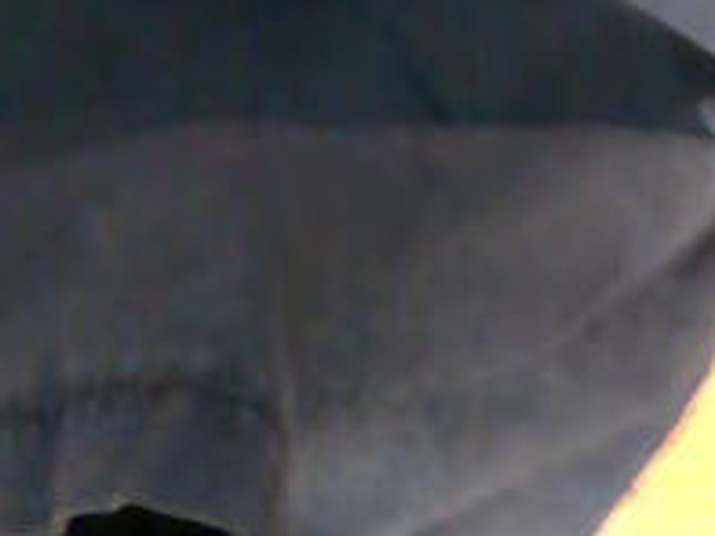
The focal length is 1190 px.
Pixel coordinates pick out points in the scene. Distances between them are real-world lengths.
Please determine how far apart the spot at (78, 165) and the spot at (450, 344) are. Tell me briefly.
Roughly 76 mm.
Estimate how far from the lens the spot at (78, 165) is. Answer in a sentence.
I'd say 214 mm.
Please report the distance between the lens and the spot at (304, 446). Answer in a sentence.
I'd say 217 mm.
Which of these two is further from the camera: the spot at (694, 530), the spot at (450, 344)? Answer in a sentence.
My answer is the spot at (694, 530).
